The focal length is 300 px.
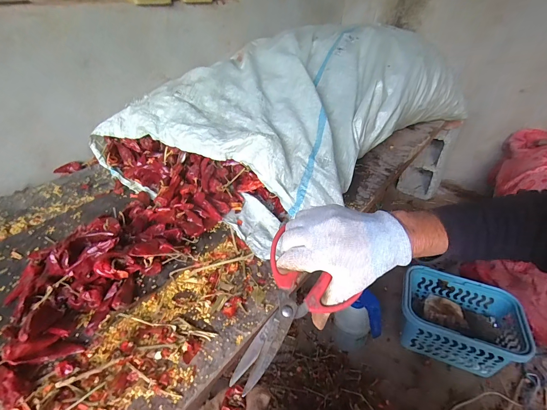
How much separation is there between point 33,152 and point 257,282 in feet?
2.295

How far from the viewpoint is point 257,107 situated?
81.8 centimetres

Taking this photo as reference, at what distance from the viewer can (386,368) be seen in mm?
868

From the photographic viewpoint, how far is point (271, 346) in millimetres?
250

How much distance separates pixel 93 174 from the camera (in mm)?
846

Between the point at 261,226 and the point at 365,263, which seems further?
the point at 261,226

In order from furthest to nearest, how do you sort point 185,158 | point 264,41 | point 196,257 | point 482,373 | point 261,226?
1. point 264,41
2. point 482,373
3. point 185,158
4. point 261,226
5. point 196,257

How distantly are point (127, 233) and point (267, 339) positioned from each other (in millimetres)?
444

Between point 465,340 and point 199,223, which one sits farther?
point 465,340

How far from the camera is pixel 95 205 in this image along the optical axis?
0.707m

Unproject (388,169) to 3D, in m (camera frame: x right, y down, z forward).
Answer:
(0.354, -0.108, 0.908)

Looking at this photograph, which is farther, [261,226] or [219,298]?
[261,226]

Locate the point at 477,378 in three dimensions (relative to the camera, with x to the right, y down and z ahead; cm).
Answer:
(59.0, 50.0, 85.6)

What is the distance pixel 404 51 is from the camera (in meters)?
0.971

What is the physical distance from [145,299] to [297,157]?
0.447m

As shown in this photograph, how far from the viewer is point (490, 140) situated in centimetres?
153.1

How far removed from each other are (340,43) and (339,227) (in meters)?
0.857

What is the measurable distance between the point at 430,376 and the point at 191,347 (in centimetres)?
76.2

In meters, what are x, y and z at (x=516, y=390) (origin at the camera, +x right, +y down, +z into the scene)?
(0.688, 0.525, 0.839)

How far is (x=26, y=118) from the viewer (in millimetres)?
732

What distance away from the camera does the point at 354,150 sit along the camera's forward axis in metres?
0.776

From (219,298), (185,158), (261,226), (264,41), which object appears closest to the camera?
(219,298)

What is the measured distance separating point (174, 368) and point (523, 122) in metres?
1.717
